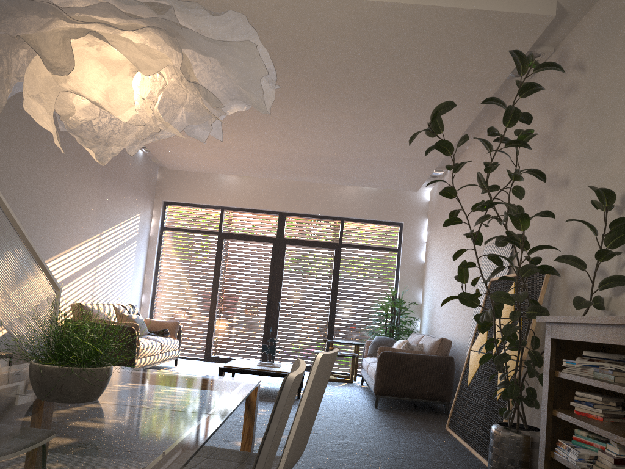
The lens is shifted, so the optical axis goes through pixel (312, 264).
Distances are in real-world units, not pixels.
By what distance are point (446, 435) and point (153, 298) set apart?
6544mm

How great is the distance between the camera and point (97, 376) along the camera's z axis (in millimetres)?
1609

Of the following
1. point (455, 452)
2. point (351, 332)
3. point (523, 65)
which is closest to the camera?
point (523, 65)

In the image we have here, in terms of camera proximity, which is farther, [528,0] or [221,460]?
[528,0]

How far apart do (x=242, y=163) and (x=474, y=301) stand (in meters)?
5.48

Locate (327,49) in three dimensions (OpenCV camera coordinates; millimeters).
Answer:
(135, -1934, 4875)

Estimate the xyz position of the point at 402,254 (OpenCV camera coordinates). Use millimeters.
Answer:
(1667, -183, 10008)

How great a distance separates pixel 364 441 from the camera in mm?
4646

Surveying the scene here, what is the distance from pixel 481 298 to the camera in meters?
6.00

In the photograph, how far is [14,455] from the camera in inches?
41.3

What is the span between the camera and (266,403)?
6.06 meters

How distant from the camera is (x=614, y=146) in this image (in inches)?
141

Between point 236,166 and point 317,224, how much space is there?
1970 millimetres

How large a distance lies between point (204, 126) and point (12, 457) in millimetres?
1365

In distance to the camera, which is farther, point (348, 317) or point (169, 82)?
point (348, 317)

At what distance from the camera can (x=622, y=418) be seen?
9.88 feet

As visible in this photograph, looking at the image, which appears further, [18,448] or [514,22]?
[514,22]

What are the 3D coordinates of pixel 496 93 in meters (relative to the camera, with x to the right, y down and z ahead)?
(1.95, -1.81, 5.71)

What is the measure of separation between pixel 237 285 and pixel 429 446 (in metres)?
6.11

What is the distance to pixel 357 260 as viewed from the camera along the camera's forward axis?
401 inches

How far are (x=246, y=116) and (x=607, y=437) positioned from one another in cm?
543

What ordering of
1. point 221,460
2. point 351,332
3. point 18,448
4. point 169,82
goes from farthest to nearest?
point 351,332 > point 221,460 > point 169,82 > point 18,448

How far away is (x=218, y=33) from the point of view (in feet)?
5.25
